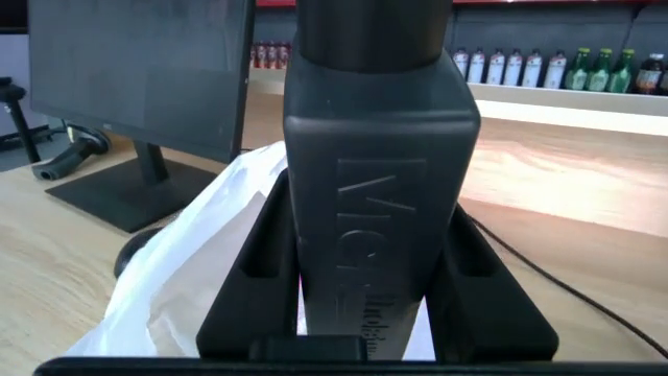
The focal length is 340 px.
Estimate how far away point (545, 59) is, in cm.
167.7
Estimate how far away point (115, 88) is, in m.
0.467
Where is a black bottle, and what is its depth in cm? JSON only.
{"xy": [381, 120], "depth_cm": 5.6}
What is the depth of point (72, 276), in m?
0.381
